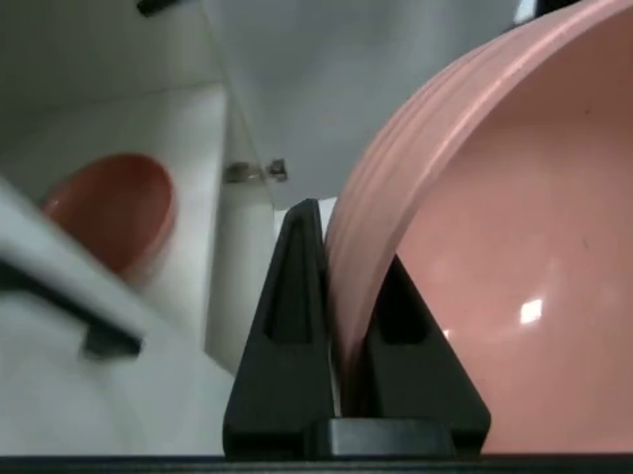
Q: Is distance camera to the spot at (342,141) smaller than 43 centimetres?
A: no
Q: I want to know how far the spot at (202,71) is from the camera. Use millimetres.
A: The spot at (202,71) has a depth from the camera of 521 millimetres.
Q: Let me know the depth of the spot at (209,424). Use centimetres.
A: From the lens, the spot at (209,424) is about 26.3 centimetres away.
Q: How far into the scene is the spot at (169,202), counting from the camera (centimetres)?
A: Measured from the camera, the spot at (169,202) is 43.1 centimetres away.
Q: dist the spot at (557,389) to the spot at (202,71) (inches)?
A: From the spot at (557,389) to the spot at (202,71) it is 19.6 inches.
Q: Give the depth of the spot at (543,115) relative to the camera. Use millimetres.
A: The spot at (543,115) sits 136 millimetres from the camera.
